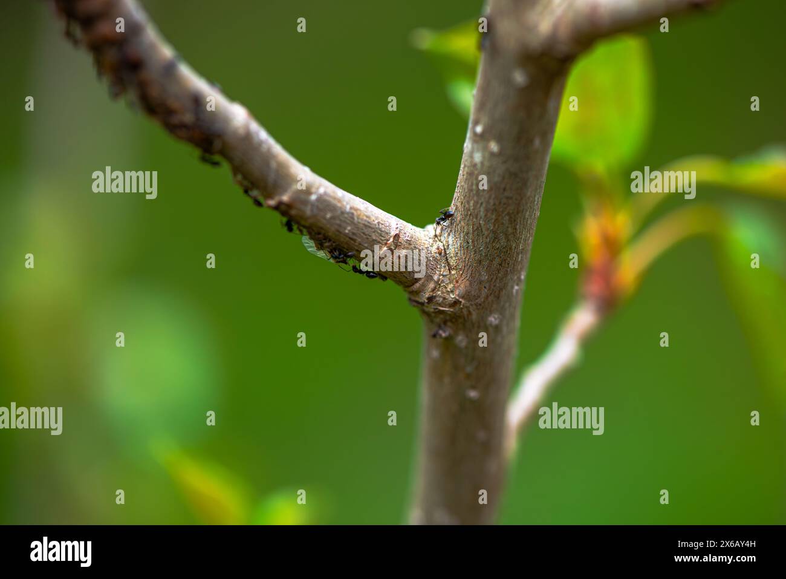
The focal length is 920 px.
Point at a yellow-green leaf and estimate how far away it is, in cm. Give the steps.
Location: (607, 106)
Endpoints: (584, 167), (630, 37)
Size in pixels = √((630 - 584)² + (167 - 37)²) = 138 px
Physical size ≈ 2.5 cm
Distance = focal length × physical size / size in pixels = 920 × 2.5 / 138 = 16.7 cm
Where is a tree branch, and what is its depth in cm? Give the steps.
Location: (549, 368)
Endpoints: (505, 447), (592, 304)
Size in pixels = √((592 - 505)² + (447 - 304)²) = 167 px
Physical size ≈ 3.0 cm
Distance = focal length × physical size / size in pixels = 920 × 3.0 / 167 = 16.5 cm
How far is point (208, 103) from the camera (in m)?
0.10
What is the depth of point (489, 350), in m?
0.13
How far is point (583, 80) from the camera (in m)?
0.16
